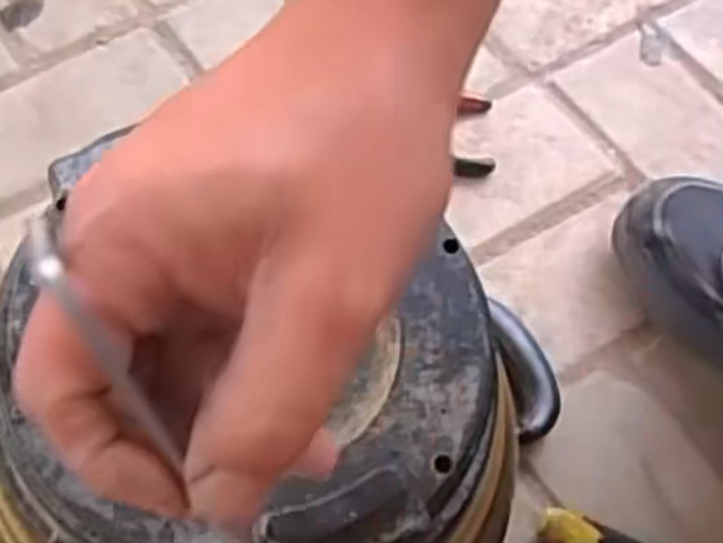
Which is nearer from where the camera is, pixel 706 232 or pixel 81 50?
pixel 706 232

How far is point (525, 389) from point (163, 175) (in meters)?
0.440

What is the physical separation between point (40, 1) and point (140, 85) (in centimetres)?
10.4

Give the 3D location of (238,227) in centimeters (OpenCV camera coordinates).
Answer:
(-2.4, -0.9, 19.2)

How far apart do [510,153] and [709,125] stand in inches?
5.78

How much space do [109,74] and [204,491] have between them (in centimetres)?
56.4

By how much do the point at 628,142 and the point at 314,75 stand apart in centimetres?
56.1

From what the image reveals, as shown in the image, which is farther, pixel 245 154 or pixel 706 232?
pixel 706 232

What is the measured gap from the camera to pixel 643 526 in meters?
0.580

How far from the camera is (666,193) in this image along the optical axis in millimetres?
647

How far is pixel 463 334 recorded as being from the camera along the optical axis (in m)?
0.387

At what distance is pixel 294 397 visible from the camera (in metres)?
0.194

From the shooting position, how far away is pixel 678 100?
74.9cm

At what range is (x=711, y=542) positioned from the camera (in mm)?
578

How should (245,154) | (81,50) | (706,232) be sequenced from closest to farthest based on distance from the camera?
(245,154) < (706,232) < (81,50)

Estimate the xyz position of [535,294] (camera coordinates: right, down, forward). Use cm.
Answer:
(11.0, 1.6, 65.1)

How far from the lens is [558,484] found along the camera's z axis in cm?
58.8

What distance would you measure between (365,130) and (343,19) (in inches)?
0.99

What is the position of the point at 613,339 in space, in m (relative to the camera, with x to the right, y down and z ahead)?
(0.155, 0.044, 0.639)

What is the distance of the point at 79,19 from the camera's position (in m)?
0.729

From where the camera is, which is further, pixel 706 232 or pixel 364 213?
pixel 706 232

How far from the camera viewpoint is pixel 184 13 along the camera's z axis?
0.740 metres

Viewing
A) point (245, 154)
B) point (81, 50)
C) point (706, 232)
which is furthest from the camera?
point (81, 50)
